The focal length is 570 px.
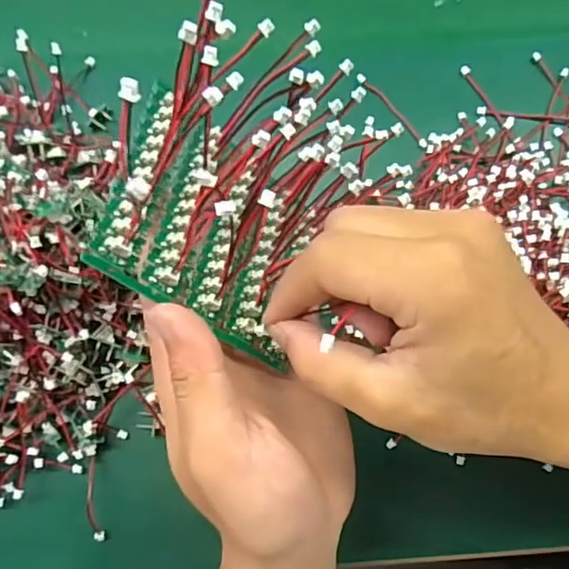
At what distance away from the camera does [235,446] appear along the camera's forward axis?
0.188m

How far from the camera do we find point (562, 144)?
0.321 metres

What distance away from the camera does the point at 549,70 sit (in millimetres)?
333

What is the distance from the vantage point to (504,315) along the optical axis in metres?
0.160

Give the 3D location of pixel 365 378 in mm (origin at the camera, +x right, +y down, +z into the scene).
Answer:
(29, 32, 183)

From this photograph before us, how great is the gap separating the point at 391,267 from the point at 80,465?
24.0cm

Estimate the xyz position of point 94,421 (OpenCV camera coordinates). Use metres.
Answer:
(-0.098, 0.079, 0.325)

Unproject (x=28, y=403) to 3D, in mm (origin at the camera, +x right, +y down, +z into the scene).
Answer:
(-129, 68, 323)

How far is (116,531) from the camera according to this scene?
0.320 metres

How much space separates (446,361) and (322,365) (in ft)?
0.152

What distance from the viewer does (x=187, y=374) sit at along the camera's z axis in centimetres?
19.3

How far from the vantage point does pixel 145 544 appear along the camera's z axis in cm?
32.2

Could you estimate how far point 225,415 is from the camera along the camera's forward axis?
19.2 centimetres

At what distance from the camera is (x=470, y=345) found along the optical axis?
15.9 cm
